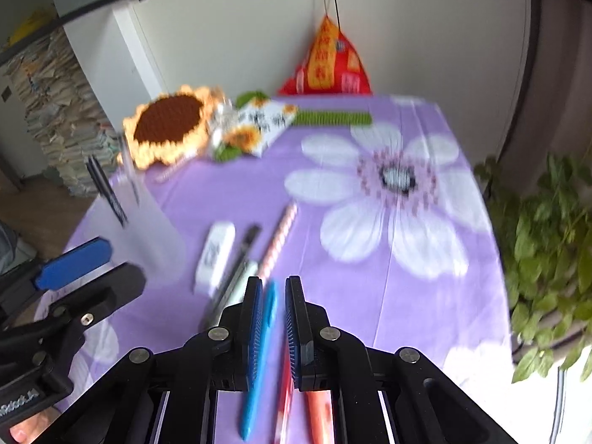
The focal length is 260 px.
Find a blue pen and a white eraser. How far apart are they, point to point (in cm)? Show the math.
Blue pen: at (252, 399), depth ~ 16.3 cm
White eraser: at (217, 249), depth ~ 24.6 cm
Gap in the image plane ~ 11.5 cm
Depth gap = 24.6 - 16.3 = 8.3 cm
Straight-line distance = sqrt(gap in the image plane**2 + depth gap**2) = sqrt(11.5**2 + 8.3**2) = 14.2 cm
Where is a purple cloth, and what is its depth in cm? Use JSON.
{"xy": [441, 306], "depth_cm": 18.1}
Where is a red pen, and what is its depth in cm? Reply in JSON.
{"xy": [280, 439], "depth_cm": 14.3}
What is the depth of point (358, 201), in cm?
27.0
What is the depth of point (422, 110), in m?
0.36
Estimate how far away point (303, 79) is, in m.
0.48
